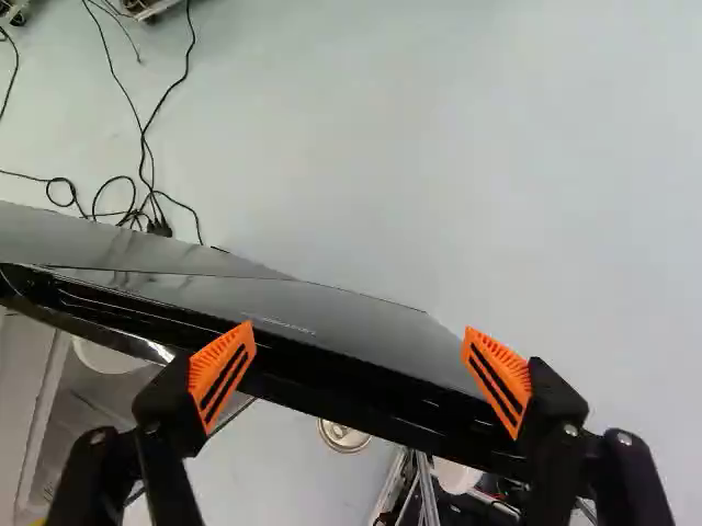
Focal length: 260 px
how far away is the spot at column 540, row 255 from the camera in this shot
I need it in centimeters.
around 88.5 centimeters
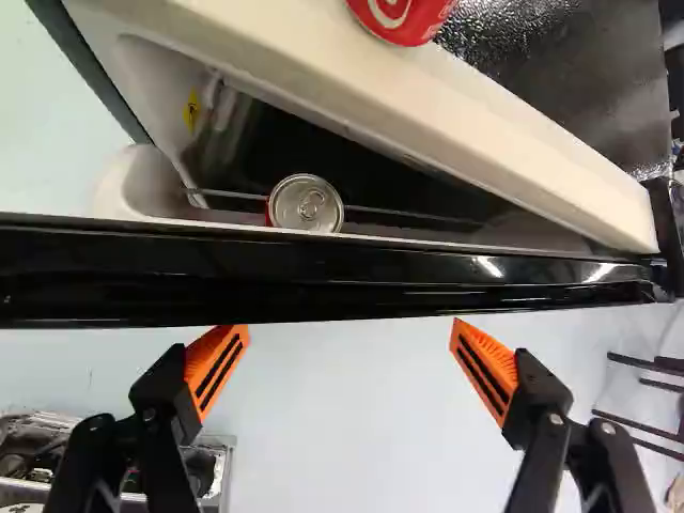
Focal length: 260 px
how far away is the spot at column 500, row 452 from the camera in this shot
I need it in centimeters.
around 112.2 centimeters
